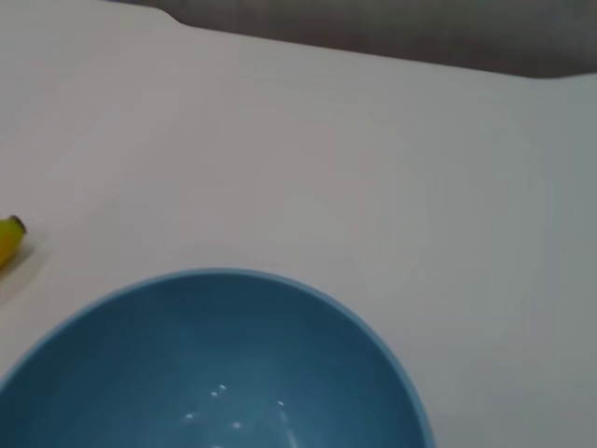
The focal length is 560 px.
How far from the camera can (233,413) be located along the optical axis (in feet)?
0.800

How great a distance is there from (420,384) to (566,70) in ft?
1.057

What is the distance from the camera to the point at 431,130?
0.400m

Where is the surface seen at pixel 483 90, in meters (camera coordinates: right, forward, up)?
(0.136, 0.432, 0.103)

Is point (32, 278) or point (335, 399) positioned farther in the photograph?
point (32, 278)

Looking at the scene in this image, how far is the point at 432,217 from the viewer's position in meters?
0.335

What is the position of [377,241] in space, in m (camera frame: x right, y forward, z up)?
(0.042, 0.323, -0.009)

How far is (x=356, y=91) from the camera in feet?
1.447

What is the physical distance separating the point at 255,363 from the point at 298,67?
29.8 cm

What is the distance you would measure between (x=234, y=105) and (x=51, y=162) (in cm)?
13.7

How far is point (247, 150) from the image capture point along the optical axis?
39.3 centimetres

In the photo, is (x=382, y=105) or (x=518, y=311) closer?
(x=518, y=311)

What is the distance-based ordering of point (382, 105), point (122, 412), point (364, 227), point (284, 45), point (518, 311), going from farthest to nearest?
point (284, 45) > point (382, 105) > point (364, 227) > point (518, 311) > point (122, 412)

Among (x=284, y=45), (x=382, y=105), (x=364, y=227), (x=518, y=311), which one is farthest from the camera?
(x=284, y=45)

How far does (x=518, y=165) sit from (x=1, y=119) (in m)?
0.380

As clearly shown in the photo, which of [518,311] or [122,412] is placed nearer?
[122,412]

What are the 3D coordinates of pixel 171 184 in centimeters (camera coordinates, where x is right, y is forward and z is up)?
(-8.8, 37.0, 2.7)

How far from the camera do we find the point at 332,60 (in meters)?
0.480

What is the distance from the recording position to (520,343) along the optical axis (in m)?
0.270

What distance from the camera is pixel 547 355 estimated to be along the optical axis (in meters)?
0.265

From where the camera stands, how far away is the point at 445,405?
24.8 centimetres

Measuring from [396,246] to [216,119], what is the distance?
181 mm

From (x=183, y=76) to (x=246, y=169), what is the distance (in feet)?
0.472
